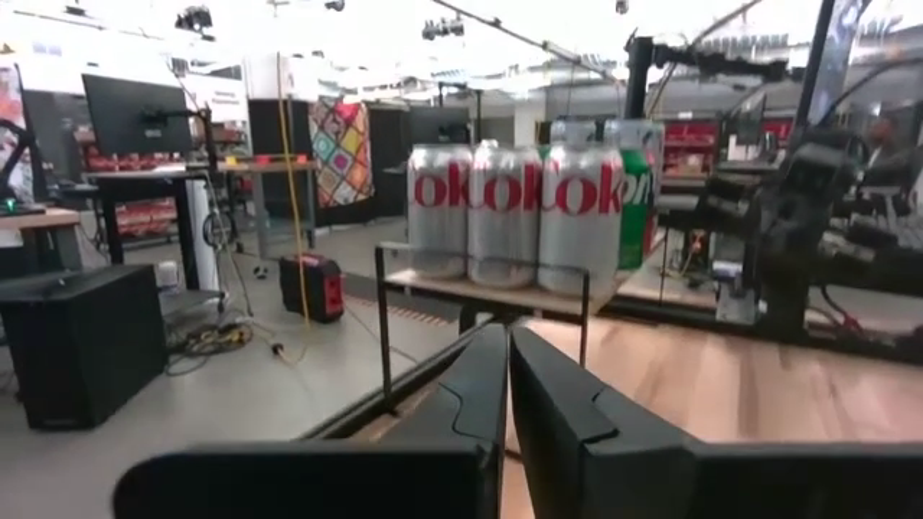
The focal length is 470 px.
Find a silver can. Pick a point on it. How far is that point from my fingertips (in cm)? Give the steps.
Where the fingertips would meet: pixel (509, 345), depth ≈ 11.0 cm
Silver can: pixel (505, 180), depth ≈ 38.2 cm
Forward = object depth - fingertip depth = 38.2 - 11.0 = 27.2 cm
Right of the fingertips ≈ 2.2 cm
Down from the fingertips ≈ -8.7 cm
Distance = √(forward² + right² + down²) = √(27.2² + 2.2² + (-8.7)²) = 28.6 cm
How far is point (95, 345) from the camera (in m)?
1.872
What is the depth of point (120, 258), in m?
2.736
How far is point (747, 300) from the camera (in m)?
0.748
